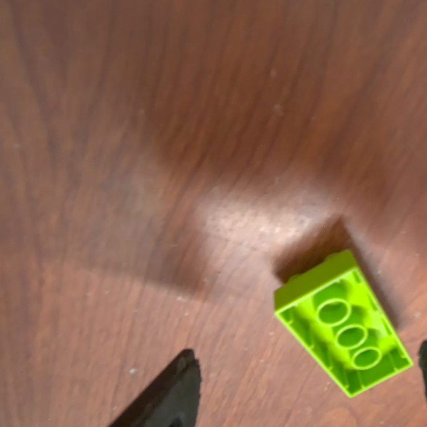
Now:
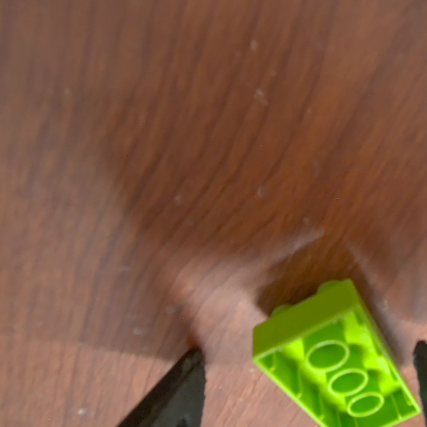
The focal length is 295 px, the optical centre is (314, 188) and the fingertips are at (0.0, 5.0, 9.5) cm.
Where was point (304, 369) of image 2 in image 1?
[315, 327]
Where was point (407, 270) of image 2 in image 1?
[396, 243]
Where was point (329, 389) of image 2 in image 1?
[336, 343]
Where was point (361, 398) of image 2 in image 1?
[362, 352]
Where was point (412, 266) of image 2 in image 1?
[400, 239]
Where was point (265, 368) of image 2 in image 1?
[284, 321]
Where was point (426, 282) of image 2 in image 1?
[412, 253]
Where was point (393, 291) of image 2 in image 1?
[386, 261]
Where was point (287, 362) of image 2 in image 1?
[301, 321]
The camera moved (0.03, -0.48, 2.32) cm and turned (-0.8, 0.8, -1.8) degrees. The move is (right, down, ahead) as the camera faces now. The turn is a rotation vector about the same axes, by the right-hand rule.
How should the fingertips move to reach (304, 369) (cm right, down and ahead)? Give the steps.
Same point in image 1: (315, 327)
Lens distortion: small
Corrected for the turn = (315, 327) rotated by (0.8, -0.8, 1.8) degrees = (307, 322)
Parallax in y = 322 − 369 = -47 px
Pixels from centre = 322 − 188 = 134 px
Depth = (focal length × move down − pixels from centre × move ahead) / parallax = (295 × (-0.48) − 134 × 2.32) / (-47) = (-141.6 − 310.88) / (-47) = -452.48 / (-47) = 9.6 cm
Right of the camera ≈ -0.3 cm
Down from the camera ≈ 5.5 cm
From the fingertips = (right, down, depth) − fingertips = (-0.3, 5.5, 9.6) − (0.0, 5.0, 9.5) = (-0.3, 0.5, 0.1) cm
If I closed now, would that point be between the fingertips? yes
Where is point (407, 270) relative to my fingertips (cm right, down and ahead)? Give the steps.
Same point in image 1: (396, 243)
Lens distortion: small
Corrected for the turn = (396, 243) rotated by (0.8, -0.8, 1.8) degrees = (390, 241)
Parallax in y = 241 − 270 = -29 px
Pixels from centre = 241 − 188 = 53 px
Depth = (focal length × move down − pixels from centre × move ahead) / parallax = (295 × (-0.48) − 53 × 2.32) / (-29) = (-141.6 − 122.96) / (-29) = -264.56 / (-29) = 9.1 cm
Right of the camera = (x − centre x) × depth / focal length = (407 − 314) × 9.1 / 295 = 2.9 cm
Down from the camera = (y − centre y) × depth / focal length = (270 − 188) × 9.1 / 295 = 2.5 cm
From the fingertips = (right, down, depth) − fingertips = (2.9, 2.5, 9.1) − (0.0, 5.0, 9.5) = (2.9, -2.5, -0.4) cm
If I closed now, would that point be between the fingertips? no
